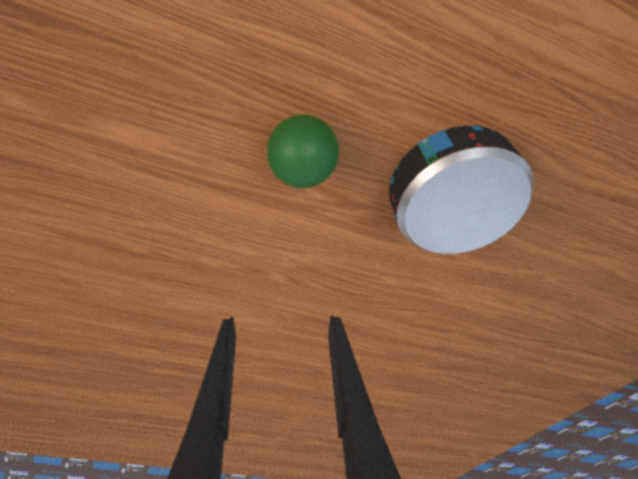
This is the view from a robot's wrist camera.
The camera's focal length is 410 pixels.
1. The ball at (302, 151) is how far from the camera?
22.4 cm.
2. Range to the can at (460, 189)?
25.7 cm.
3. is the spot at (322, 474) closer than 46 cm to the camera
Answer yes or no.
No.
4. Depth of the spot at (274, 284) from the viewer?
35.4 cm.
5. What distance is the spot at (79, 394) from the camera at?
45.5 cm.
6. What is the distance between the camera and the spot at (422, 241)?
28.5 cm.
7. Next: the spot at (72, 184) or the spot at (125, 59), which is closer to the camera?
The spot at (125, 59).
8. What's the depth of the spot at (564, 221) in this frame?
33.2 cm.
